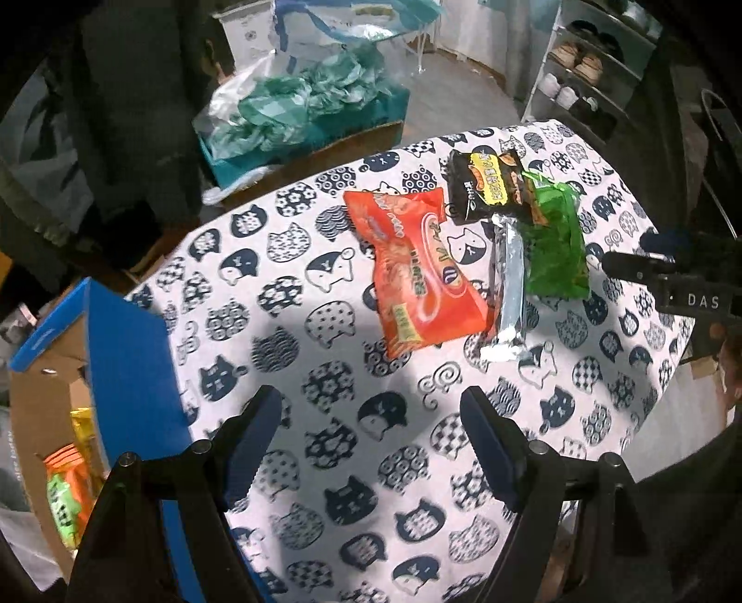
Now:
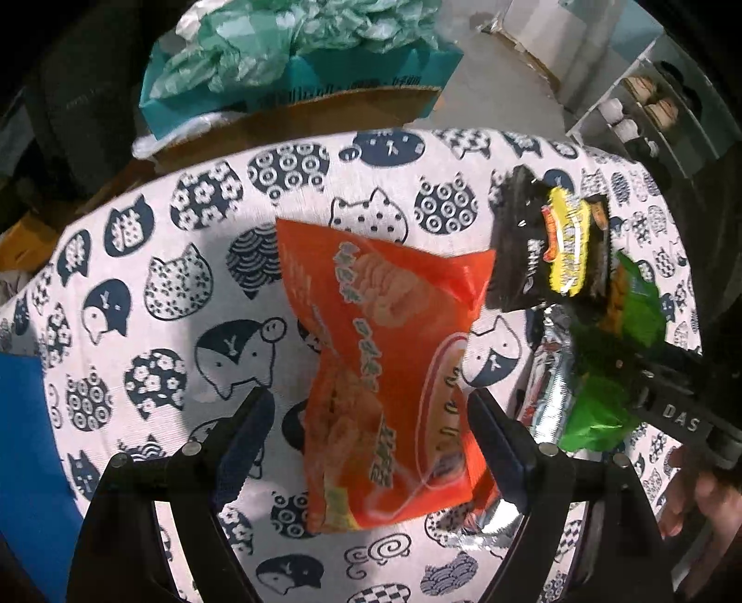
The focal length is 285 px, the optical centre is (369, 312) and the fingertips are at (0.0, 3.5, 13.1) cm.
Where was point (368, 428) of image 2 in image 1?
[407, 263]
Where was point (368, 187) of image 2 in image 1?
[377, 181]
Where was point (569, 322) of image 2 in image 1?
[509, 221]
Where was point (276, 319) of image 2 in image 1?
[348, 248]
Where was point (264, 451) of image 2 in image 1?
[354, 316]
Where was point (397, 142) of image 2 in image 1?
[384, 157]
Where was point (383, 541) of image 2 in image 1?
[441, 369]
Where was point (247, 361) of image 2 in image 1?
[336, 270]
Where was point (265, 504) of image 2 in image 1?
[359, 352]
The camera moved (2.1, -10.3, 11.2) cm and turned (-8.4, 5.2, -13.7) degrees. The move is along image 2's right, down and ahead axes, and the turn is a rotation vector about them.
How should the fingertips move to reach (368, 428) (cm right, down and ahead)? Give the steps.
Same point in image 1: (407, 263)
Lens distortion: small
With the camera's turn undone = (407, 263) rotated by (8.4, -5.2, 13.7) degrees = (398, 227)
Shift in y = 227 - 428 = -201 px
Pixels from centre = 227 - 312 = -85 px
Depth = (focal length * move down - pixels from centre * move ahead) / shift = (285 * (-10.3) - (-85) * 11.2) / (-201) = (-2935.5 - (-952)) / (-201) = -1983.5 / (-201) = 9.9 cm
Right of the camera ≈ 0.0 cm
Down from the camera ≈ 4.3 cm
From the fingertips = (right, down, depth) - fingertips = (0.0, 4.3, 9.9) - (0.0, 3.5, 13.1) = (0.0, 0.8, -3.2) cm
Between the fingers? maybe
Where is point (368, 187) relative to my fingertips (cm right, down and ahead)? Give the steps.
Same point in image 1: (377, 181)
Lens distortion: too large to triangulate
Depth ≈ 13.6 cm
Right of the camera ≈ 0.0 cm
Down from the camera ≈ -6.4 cm
From the fingertips = (right, down, depth) - fingertips = (0.0, -6.4, 13.6) - (0.0, 3.5, 13.1) = (0.0, -9.9, 0.5) cm
Between the fingers? no
